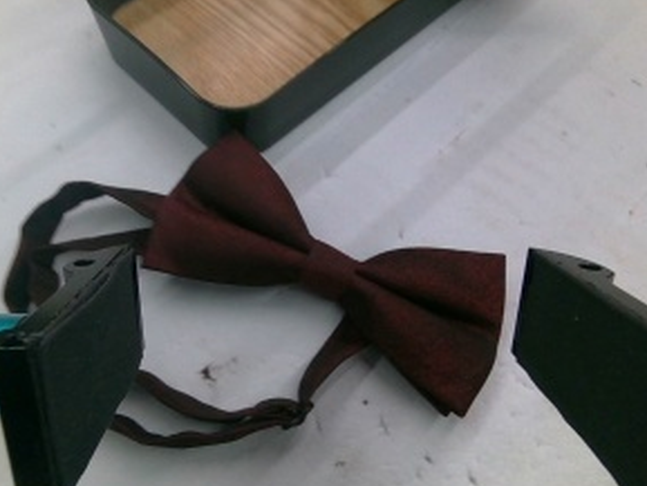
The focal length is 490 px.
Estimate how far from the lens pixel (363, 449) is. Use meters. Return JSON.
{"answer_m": 0.154}

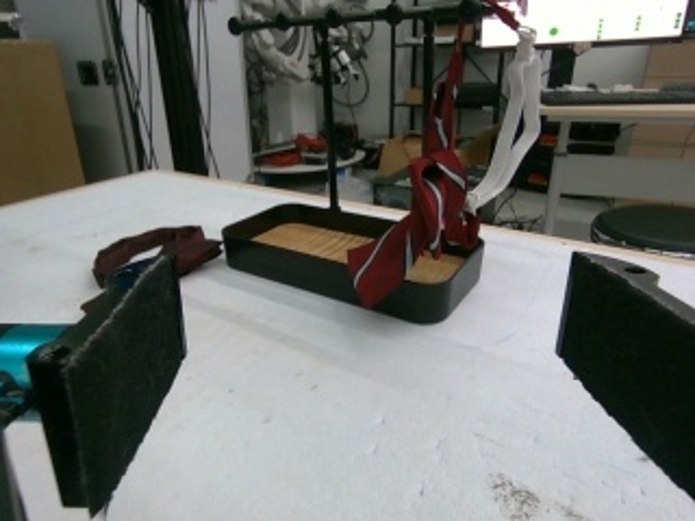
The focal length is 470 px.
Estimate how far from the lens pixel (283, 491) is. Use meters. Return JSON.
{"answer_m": 0.193}

